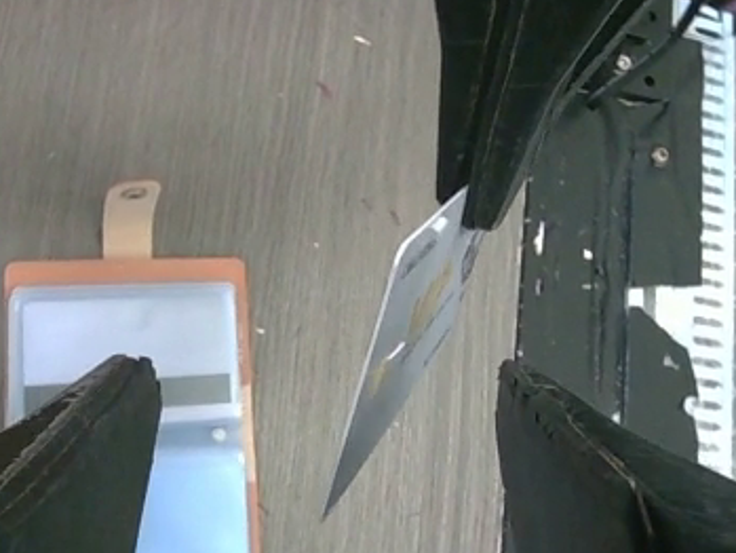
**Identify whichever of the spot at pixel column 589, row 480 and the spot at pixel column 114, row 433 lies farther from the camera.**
the spot at pixel column 114, row 433

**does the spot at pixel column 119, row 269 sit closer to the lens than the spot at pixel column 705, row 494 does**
no

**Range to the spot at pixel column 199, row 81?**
~15.5 inches

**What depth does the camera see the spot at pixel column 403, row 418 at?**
~15.5 inches

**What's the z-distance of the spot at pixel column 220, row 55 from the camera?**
~15.7 inches

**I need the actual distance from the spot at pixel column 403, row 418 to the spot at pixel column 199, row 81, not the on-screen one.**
~7.4 inches

